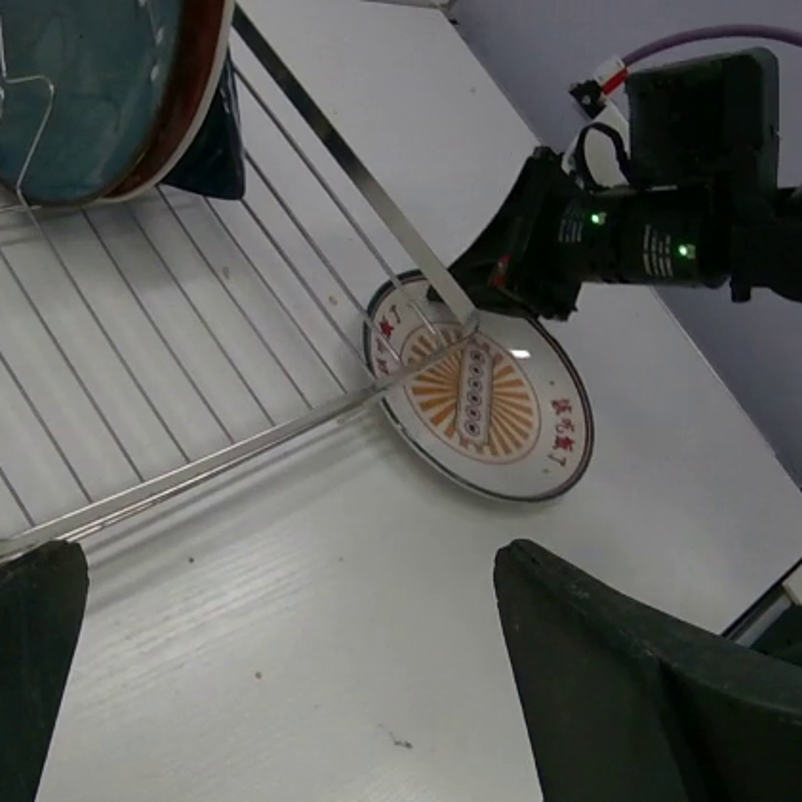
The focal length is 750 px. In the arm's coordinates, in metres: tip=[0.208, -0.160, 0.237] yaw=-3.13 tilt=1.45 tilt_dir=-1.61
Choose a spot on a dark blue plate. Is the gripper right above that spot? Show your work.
Dark blue plate: pixel (105, 52)
Spot straight below the gripper: (88, 753)
Offset right in the picture: about -0.063 m (as if seen from straight overhead; perspective puts the point's pixel right of the landing spot)
Offset up in the picture: about 0.299 m
Picture right, in the arm's axes = (cos(yaw), sin(yaw)) = (cos(-3.13), sin(-3.13)) = (-1.000, -0.012)
Picture up, in the arm's axes = (-sin(yaw), cos(yaw)) = (0.012, -1.000)
Move = offset right * picture right + offset up * picture up = -0.063 * (-1.000, -0.012) + 0.299 * (0.012, -1.000) = (0.067, -0.298) m
Goal = tip + move = (0.208, -0.160) + (0.067, -0.298) = (0.275, -0.458) m
Distance to move = sqrt(0.067^2 + (-0.298)^2) = 0.305 m
Lined up (within 0.02 m)? 0.305 >= 0.02, so no
